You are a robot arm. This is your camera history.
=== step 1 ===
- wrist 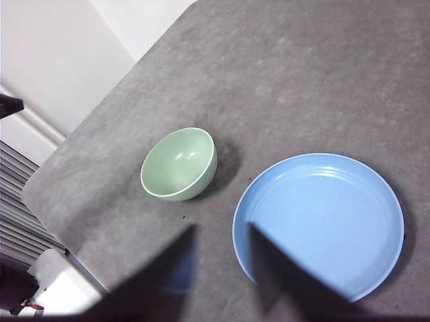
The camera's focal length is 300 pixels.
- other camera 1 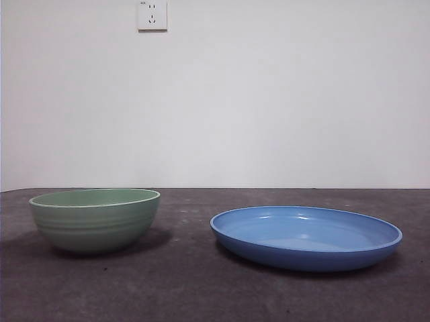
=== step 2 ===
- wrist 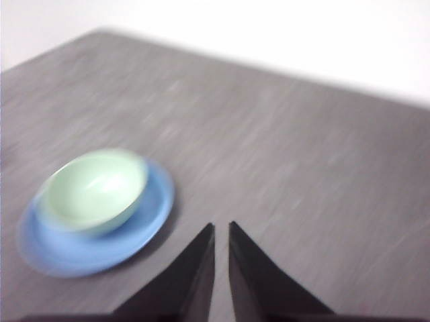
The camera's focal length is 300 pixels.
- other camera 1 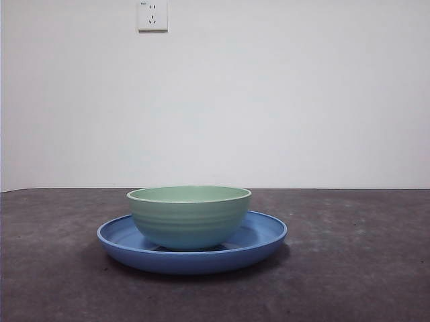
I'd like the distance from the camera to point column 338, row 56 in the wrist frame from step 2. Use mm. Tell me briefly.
710 mm or so.
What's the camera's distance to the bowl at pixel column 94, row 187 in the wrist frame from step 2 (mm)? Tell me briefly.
That's 468 mm.
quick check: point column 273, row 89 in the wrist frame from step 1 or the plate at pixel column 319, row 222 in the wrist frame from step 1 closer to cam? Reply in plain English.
The plate at pixel column 319, row 222 in the wrist frame from step 1, by the look of it.
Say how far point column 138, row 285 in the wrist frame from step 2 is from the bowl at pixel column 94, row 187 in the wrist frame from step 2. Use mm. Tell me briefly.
roughly 171 mm
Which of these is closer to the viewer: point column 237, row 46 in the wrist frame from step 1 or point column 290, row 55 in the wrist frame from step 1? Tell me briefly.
point column 290, row 55 in the wrist frame from step 1
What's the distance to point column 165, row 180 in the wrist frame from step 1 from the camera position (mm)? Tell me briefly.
It's roughly 535 mm from the lens.
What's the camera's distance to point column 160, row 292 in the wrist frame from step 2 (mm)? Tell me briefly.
It's roughly 74 mm from the lens.
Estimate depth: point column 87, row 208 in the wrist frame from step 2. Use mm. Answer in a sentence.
Point column 87, row 208 in the wrist frame from step 2 sits about 449 mm away.
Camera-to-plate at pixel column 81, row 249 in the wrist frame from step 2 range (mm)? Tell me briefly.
About 409 mm from the camera.
